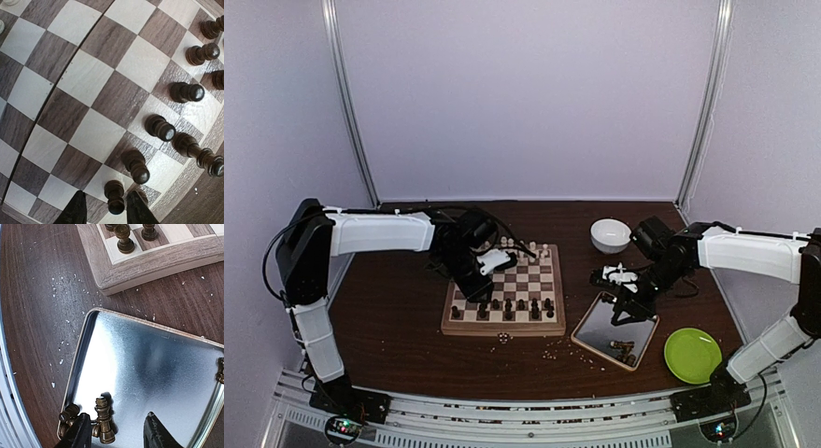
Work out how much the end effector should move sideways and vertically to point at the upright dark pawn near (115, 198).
0.2 inches to the right and 0.2 inches down
